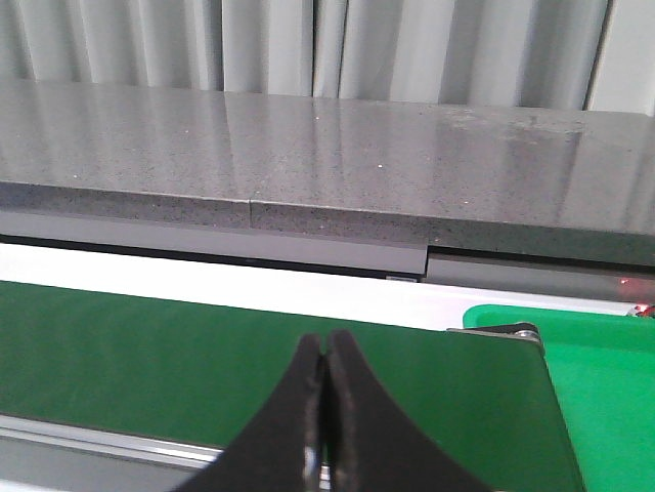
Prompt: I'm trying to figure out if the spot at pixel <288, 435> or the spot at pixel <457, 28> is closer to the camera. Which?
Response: The spot at pixel <288, 435>, by the look of it.

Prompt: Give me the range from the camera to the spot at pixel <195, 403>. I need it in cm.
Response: Roughly 35.3 centimeters from the viewpoint.

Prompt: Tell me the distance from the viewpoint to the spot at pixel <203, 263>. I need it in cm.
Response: The depth is 65.7 centimeters.

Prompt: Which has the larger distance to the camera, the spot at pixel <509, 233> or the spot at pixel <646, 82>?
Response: That's the spot at pixel <646, 82>.

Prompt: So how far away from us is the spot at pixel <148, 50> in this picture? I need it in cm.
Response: Looks like 115.7 centimeters.

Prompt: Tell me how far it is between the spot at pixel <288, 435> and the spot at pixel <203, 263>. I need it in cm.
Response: 60.4 centimeters or so.

